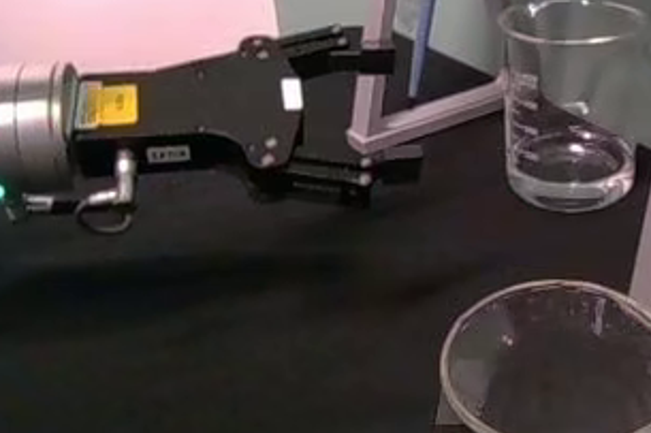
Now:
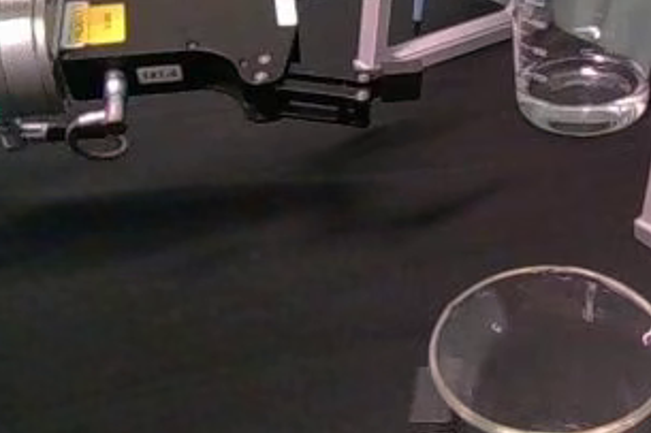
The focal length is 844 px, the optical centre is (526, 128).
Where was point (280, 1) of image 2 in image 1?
[287, 84]
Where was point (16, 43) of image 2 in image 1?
[32, 124]
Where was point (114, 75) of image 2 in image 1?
[124, 155]
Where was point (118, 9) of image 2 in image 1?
[130, 91]
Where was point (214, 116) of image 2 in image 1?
[209, 185]
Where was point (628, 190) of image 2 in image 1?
[616, 267]
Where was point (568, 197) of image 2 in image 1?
[557, 274]
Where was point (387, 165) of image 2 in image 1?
[379, 237]
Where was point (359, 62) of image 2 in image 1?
[353, 133]
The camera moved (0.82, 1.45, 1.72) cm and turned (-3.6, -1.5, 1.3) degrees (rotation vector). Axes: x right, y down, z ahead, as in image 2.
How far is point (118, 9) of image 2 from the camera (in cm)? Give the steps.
In image 1: (130, 91)
Lens distortion: small
Without the rotation = (130, 91) rotated by (3.6, 1.5, -1.3) degrees = (154, 47)
Shift in y = 47 − 9 = 38 px
Pixels from centre = 47 − 128 = -81 px
Depth = (focal length × move down − pixels from centre × move ahead) / shift = (844 × 1.45 − (-81) × 1.72) / 38 = (1223.8 − (-139.32)) / 38 = 1363.12 / 38 = 35.9 cm
